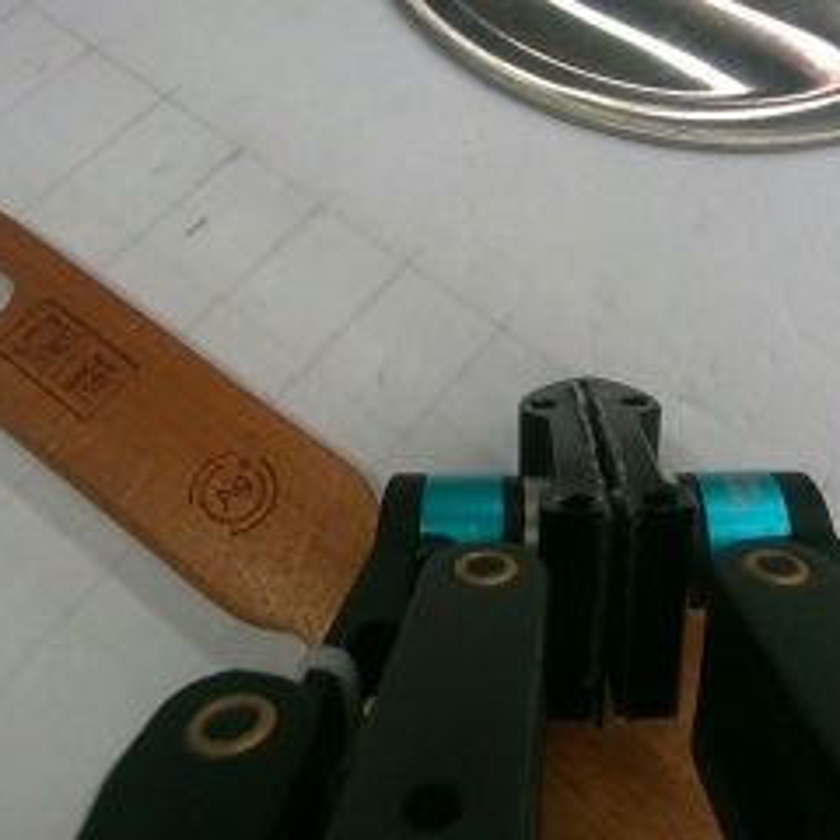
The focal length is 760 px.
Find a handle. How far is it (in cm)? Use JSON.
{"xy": [239, 498], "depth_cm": 10.7}
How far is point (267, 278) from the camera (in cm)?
12.7
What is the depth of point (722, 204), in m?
0.135
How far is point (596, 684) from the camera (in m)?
0.074
